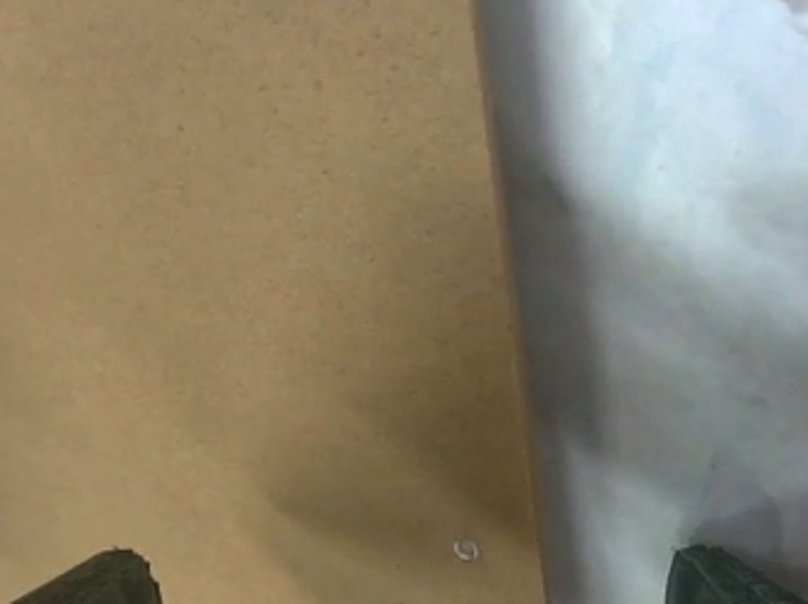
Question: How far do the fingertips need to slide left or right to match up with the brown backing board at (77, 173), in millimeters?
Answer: Left: 55 mm.

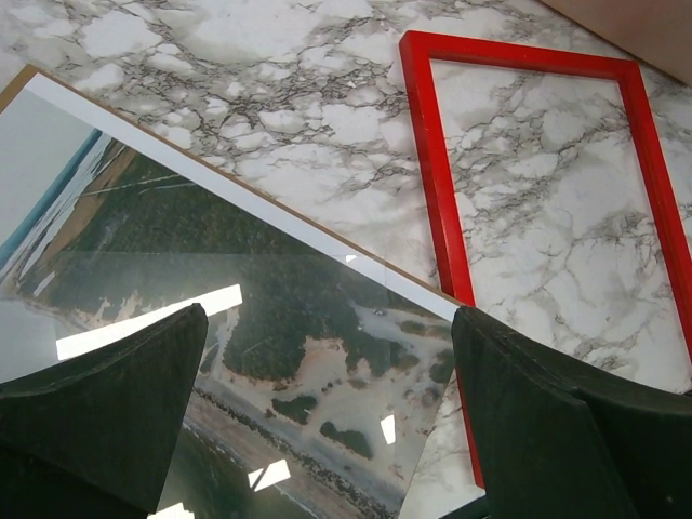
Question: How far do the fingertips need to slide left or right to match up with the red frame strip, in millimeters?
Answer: Right: 77 mm.

